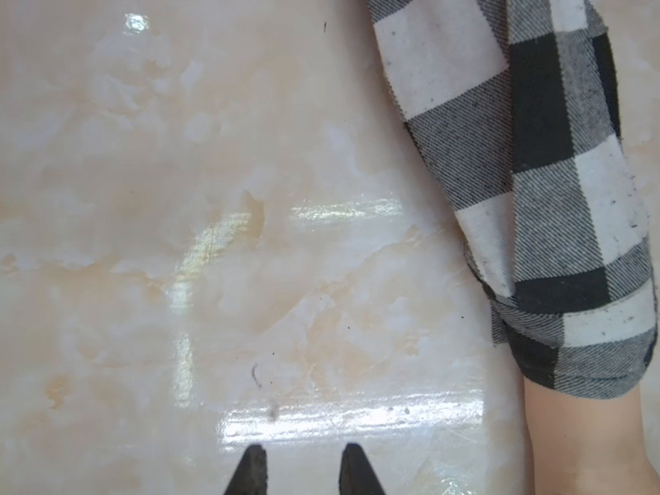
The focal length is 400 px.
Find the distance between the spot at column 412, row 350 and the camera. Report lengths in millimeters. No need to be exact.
200
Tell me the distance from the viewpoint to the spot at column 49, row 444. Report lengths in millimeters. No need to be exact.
180
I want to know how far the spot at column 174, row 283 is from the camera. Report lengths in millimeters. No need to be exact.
181
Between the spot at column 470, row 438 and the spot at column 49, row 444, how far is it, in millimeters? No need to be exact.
201
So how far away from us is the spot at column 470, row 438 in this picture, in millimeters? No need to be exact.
208
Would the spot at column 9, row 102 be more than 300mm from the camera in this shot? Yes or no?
no
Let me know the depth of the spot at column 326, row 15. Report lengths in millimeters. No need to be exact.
180
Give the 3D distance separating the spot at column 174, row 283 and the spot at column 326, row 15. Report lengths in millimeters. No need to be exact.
134
